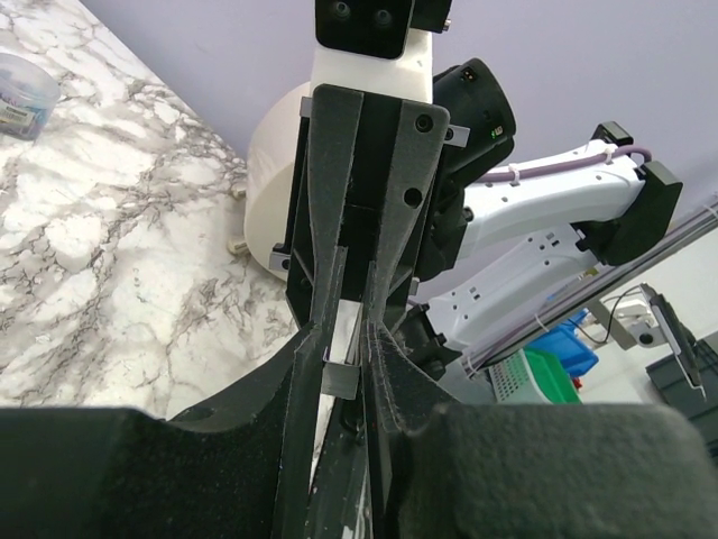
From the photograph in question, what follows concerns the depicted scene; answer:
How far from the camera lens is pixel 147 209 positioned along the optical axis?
1.686ft

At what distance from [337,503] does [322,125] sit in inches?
16.00

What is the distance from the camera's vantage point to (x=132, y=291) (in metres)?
0.430

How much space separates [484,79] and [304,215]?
5.94 inches

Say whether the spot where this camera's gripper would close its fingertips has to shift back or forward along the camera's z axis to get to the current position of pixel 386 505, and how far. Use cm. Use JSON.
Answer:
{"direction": "back", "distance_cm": 8.5}

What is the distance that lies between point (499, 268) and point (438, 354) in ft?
0.413

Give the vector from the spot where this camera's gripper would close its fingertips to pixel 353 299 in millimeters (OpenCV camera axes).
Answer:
(3, -8, 53)

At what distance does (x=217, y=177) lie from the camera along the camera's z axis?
0.668 metres

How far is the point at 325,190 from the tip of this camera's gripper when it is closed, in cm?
6.4

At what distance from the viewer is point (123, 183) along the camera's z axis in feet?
1.677

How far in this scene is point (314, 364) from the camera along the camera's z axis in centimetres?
12.5

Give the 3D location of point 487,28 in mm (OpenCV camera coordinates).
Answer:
(185, -366, 648)

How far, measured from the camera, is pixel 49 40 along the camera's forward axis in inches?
22.38

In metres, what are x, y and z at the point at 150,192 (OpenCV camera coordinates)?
(-0.261, -0.102, 0.537)

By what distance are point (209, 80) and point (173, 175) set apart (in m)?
0.254

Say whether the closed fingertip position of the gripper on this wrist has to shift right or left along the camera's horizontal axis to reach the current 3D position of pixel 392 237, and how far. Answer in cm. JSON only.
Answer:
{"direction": "right", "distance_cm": 1.9}

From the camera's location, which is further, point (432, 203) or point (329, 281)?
point (432, 203)

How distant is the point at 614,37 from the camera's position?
0.636m

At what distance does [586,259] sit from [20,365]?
1.677 feet

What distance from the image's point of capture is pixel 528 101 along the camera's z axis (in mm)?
695

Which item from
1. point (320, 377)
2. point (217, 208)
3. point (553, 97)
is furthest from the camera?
point (553, 97)

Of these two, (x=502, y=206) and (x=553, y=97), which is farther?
(x=553, y=97)

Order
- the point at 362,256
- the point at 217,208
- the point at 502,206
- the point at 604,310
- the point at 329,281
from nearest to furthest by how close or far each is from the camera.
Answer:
1. the point at 329,281
2. the point at 362,256
3. the point at 502,206
4. the point at 217,208
5. the point at 604,310

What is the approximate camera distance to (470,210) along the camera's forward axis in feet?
1.155

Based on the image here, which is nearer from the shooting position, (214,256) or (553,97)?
(214,256)

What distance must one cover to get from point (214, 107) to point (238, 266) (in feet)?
1.172

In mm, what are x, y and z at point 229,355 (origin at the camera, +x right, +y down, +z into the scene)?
(-144, 86, 472)
